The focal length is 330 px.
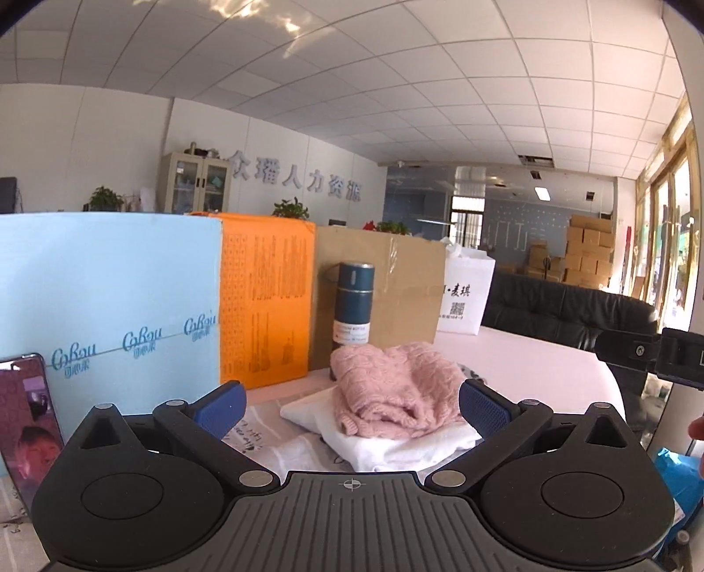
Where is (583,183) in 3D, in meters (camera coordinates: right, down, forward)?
(3.974, -2.066, 4.393)

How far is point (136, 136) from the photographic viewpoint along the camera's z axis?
9.364ft

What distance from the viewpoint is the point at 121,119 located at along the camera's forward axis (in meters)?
2.63

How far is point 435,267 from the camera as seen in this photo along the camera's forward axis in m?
0.80

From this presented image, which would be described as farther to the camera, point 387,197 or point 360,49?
point 387,197

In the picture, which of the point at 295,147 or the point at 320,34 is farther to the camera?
the point at 295,147

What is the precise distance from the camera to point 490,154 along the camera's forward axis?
4482 millimetres

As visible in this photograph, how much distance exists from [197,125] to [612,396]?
451.6cm

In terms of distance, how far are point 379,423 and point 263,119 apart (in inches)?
188.28

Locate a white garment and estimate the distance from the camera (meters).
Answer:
(396,447), 0.361 meters

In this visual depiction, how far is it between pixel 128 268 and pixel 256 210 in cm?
442.8

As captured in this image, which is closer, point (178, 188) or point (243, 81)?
point (243, 81)

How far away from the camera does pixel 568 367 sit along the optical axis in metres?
0.74

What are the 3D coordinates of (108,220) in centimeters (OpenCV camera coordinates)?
(-23.6, -8.0, 24.6)

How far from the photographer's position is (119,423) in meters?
0.07

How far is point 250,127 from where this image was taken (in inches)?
155.73

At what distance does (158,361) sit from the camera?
1.063 ft

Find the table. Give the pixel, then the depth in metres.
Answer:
[541,365], 0.748 metres

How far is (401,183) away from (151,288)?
6.64 metres
